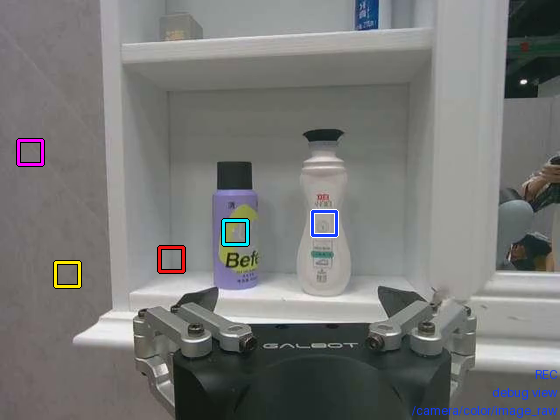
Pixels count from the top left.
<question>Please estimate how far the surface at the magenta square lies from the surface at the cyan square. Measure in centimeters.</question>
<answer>30.8 cm.</answer>
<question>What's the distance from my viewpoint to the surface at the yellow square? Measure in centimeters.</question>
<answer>43.1 cm.</answer>
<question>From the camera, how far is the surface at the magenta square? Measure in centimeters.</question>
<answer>42.6 cm.</answer>
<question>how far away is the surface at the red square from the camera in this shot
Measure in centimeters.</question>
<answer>39.9 cm.</answer>
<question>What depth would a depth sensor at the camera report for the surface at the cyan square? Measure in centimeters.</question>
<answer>32.3 cm.</answer>
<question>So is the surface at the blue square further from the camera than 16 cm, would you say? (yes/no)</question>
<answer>Yes.</answer>
